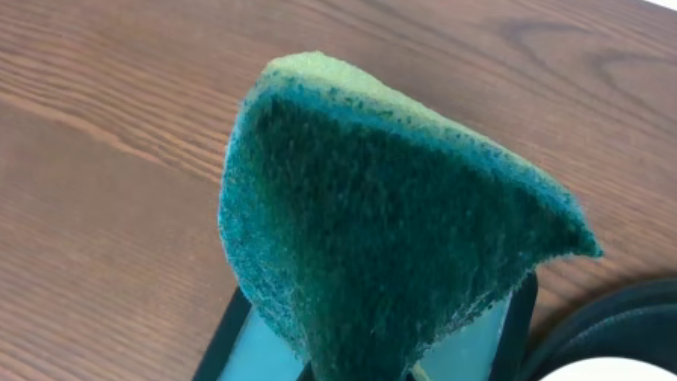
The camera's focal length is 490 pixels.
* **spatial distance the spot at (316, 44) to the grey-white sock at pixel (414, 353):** can't see any grey-white sock
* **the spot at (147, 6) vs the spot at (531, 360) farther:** the spot at (147, 6)
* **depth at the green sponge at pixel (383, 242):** 7.3 cm
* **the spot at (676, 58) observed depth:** 45.8 cm
